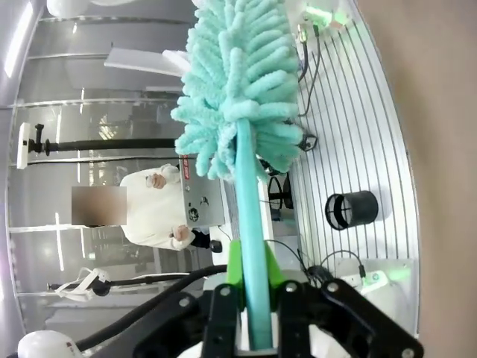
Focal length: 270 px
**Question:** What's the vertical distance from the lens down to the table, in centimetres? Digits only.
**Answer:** 51.7

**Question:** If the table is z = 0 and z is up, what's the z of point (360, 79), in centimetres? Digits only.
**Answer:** 0.0

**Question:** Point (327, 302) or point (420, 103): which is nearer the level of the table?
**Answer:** point (420, 103)

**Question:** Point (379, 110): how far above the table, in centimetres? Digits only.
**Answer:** 0.0

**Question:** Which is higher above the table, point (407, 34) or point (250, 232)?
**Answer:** point (250, 232)

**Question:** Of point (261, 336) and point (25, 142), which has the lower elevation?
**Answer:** point (261, 336)

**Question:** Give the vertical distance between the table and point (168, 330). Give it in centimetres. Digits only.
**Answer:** 50.7

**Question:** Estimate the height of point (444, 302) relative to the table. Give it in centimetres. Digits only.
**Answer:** 14.0

